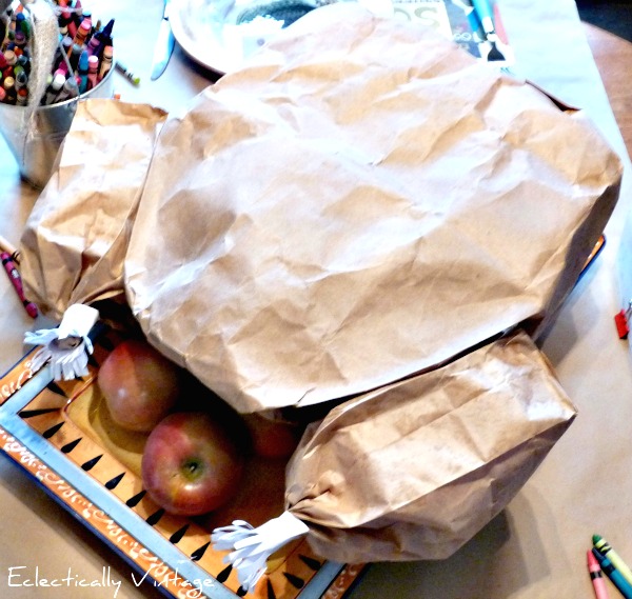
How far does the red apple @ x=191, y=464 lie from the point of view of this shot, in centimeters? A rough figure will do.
71 cm
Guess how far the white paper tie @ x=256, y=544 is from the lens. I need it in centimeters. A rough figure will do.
62 cm
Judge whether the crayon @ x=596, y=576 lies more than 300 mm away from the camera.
yes
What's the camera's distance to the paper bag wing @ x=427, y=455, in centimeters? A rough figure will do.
63 cm
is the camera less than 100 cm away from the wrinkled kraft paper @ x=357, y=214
yes
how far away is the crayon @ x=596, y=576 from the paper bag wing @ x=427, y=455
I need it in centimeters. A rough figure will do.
20 cm
